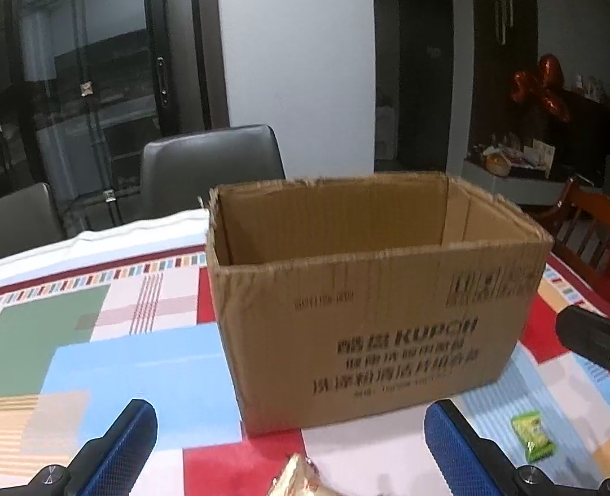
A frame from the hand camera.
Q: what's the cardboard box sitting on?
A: a table with a colourful patterned tablecloth
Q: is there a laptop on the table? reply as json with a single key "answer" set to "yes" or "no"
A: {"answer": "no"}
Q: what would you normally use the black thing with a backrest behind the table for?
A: sitting on
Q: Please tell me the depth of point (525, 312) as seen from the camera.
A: ~22.7 centimetres
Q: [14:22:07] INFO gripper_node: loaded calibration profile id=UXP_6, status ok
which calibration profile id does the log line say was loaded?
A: the log says calibration profile UXP_6 was loaded.
